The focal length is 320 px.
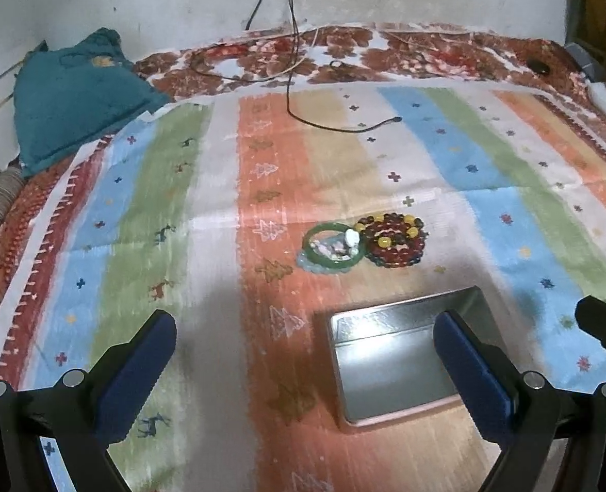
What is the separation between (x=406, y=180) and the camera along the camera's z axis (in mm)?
443

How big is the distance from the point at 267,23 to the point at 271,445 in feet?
3.484

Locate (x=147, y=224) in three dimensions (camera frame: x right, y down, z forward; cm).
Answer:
(-22.1, -2.8, 41.0)

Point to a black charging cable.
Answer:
(361, 130)

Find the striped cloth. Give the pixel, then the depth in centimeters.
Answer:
(144,246), 38.5 centimeters

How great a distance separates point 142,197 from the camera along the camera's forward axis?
453 millimetres

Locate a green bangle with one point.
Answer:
[330,248]

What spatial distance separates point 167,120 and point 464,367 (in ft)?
2.269

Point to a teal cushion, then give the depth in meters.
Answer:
[77, 96], 0.581 meters

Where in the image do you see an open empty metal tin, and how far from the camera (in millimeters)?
(395, 367), 274 millimeters

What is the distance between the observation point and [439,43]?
790 mm

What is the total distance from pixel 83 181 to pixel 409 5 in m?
1.076

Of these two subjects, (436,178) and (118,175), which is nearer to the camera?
(436,178)

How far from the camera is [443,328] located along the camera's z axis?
0.104m

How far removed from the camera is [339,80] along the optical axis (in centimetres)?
70.6

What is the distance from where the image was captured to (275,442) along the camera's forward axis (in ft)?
0.755

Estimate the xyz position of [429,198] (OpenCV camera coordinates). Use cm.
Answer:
(17.6, -6.4, 41.3)

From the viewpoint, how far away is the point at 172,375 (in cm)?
27.4

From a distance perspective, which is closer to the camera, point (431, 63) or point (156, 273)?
point (156, 273)

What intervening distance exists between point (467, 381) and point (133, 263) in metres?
0.394

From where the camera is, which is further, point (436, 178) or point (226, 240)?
point (436, 178)

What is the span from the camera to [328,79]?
704 millimetres
